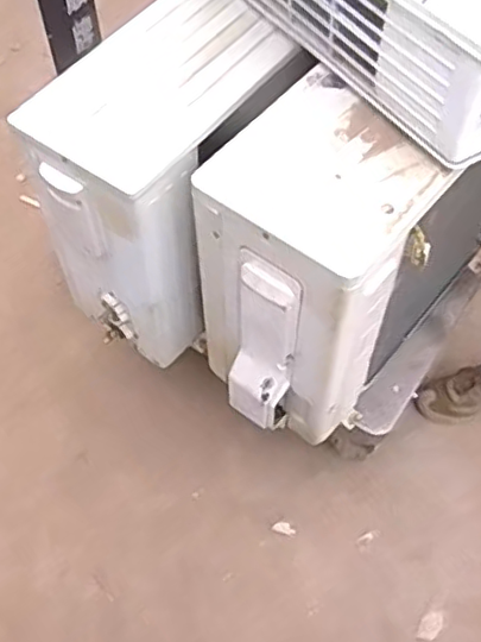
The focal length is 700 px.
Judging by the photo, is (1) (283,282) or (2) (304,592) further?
(2) (304,592)

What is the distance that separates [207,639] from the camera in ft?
4.621

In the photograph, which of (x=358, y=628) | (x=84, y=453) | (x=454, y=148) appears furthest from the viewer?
(x=84, y=453)

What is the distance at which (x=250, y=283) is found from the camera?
101.7cm

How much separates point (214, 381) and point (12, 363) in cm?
50.7

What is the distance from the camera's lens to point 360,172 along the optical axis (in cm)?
96.2

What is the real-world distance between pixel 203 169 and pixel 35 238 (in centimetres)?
107.5

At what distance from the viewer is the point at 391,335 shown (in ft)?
4.593

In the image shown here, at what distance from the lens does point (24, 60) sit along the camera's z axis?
2.418 meters

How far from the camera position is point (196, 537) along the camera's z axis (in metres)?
1.523

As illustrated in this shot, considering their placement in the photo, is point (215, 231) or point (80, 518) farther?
point (80, 518)

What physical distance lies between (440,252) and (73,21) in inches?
33.97

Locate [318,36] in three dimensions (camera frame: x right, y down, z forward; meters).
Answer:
(0.114, -0.421, 1.050)

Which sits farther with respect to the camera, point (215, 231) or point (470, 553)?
point (470, 553)

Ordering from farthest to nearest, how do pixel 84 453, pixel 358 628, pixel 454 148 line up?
1. pixel 84 453
2. pixel 358 628
3. pixel 454 148

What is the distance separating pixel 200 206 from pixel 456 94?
1.152 ft

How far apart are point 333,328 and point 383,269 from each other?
0.104 metres

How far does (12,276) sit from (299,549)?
1014 millimetres

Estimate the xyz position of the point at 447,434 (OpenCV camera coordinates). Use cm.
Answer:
(47.5, 26.3, 165.2)

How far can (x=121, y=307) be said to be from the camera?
130.9 centimetres

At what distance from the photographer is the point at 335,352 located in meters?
1.027

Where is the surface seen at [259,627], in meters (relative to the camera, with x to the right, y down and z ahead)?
(0.036, 0.622, 1.418)

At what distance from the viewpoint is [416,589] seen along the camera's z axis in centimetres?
142.0
